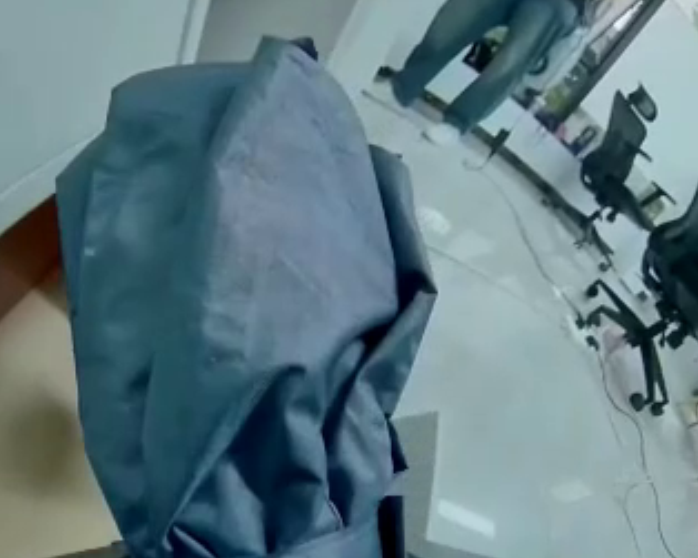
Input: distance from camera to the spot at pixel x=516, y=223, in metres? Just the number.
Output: 1.560
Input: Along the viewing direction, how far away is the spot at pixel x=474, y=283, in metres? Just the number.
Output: 0.880
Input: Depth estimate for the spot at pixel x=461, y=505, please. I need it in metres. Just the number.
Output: 0.426
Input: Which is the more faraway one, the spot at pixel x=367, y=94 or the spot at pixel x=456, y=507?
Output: spot at pixel x=367, y=94
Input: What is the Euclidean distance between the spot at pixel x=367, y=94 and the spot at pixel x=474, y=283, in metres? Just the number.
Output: 1.317
